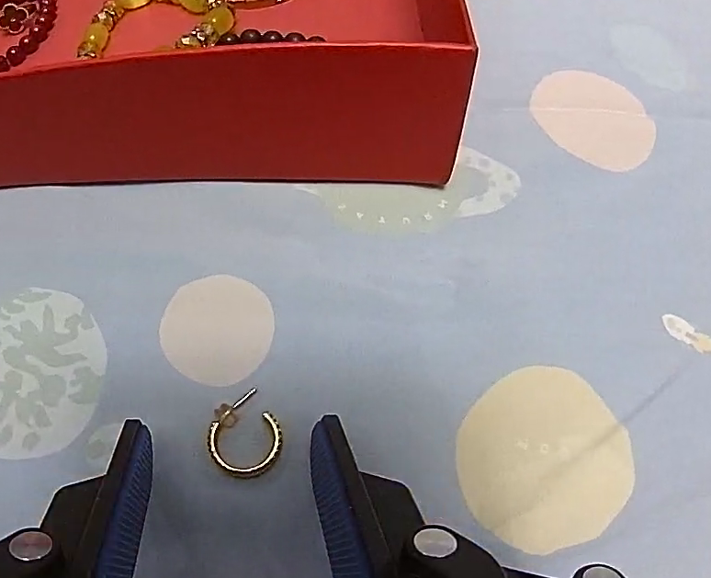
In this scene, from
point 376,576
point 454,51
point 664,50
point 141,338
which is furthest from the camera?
point 664,50

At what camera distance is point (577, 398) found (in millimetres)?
135

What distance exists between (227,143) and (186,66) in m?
0.03

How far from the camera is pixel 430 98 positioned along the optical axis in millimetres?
131

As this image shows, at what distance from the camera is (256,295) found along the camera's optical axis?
14.5 centimetres

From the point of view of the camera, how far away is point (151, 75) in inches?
4.83

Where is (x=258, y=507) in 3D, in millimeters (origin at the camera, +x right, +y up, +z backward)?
(-20, -49, -120)

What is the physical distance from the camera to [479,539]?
118 millimetres

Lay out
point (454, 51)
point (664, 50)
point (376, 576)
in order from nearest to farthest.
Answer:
point (376, 576)
point (454, 51)
point (664, 50)

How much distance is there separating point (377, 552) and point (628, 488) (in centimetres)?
7.9

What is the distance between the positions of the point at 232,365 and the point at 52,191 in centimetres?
8.5

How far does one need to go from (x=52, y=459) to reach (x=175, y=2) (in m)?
0.18

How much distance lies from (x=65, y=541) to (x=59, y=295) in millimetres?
88

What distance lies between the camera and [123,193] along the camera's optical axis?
0.16 metres

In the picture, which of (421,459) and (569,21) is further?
(569,21)

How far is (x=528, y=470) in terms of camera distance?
0.413 ft

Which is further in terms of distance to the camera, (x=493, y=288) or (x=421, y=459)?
(x=493, y=288)

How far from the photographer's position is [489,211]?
0.16 m

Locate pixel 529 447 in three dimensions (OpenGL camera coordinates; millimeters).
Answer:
(43, -37, -129)

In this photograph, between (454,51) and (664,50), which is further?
(664,50)

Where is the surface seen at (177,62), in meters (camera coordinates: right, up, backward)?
(-0.039, 0.053, -0.120)

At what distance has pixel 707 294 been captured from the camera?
15.0cm

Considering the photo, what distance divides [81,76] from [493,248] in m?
0.12
